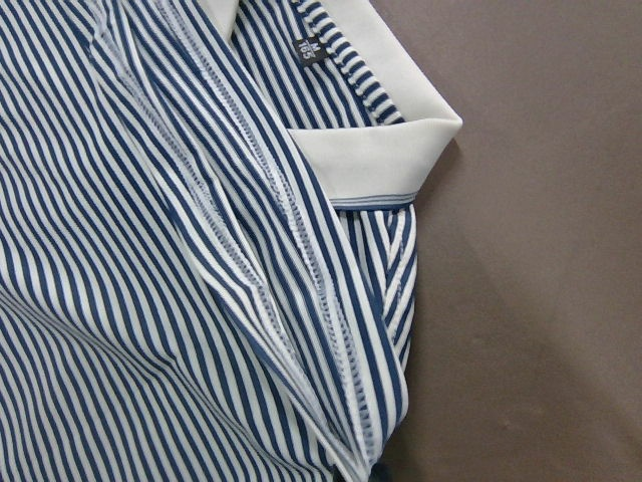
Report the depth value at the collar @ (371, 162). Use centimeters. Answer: 20.9 centimetres
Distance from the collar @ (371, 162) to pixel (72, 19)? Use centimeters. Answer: 19.3 centimetres
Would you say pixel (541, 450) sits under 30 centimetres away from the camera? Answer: yes
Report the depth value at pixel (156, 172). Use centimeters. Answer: 22.5 centimetres
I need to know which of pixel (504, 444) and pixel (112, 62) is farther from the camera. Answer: pixel (112, 62)
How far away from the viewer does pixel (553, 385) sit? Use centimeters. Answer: 18.9 centimetres
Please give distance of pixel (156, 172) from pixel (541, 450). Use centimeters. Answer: 20.9 centimetres
